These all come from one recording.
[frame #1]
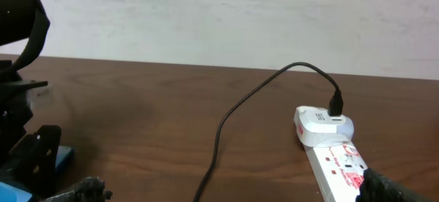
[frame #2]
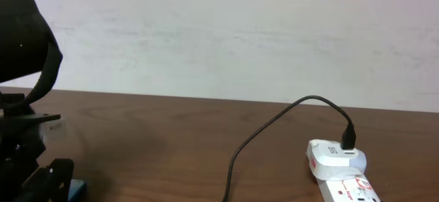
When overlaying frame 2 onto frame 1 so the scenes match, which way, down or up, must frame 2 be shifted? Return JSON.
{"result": "up"}
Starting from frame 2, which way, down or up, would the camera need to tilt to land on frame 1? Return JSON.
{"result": "down"}
